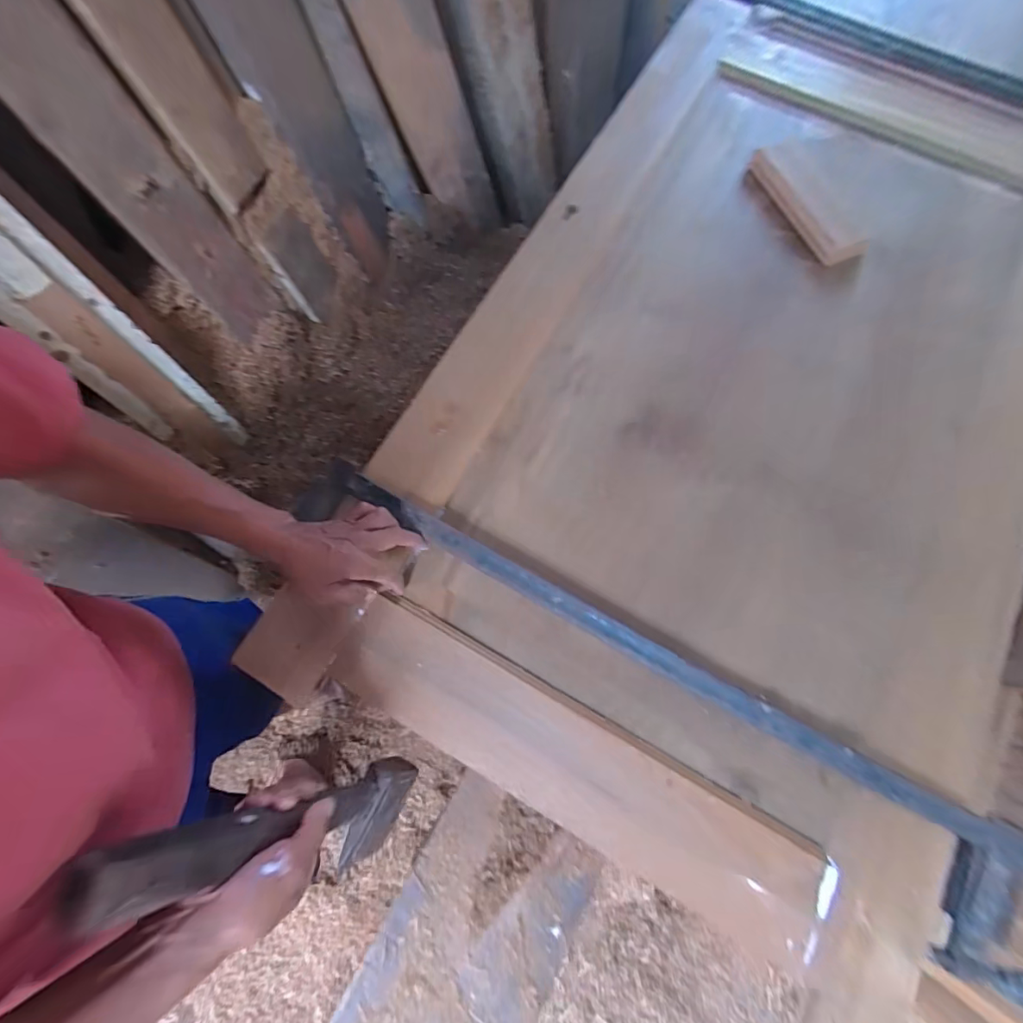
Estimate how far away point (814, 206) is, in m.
0.776
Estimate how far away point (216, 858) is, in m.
0.415
